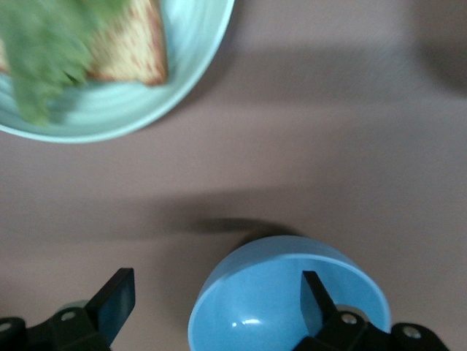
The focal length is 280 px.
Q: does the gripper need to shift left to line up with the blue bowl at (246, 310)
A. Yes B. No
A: B.
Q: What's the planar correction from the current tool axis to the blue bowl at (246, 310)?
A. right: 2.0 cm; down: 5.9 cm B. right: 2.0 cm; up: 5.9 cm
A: A.
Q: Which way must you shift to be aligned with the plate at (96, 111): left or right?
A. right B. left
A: B.
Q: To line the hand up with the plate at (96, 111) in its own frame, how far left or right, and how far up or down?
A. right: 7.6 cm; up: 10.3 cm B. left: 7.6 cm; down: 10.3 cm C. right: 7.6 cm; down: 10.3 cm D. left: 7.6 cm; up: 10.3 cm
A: D.
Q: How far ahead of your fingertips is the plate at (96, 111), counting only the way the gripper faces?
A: 1.9 cm
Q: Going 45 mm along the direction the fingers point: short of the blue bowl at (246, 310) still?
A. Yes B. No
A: A.
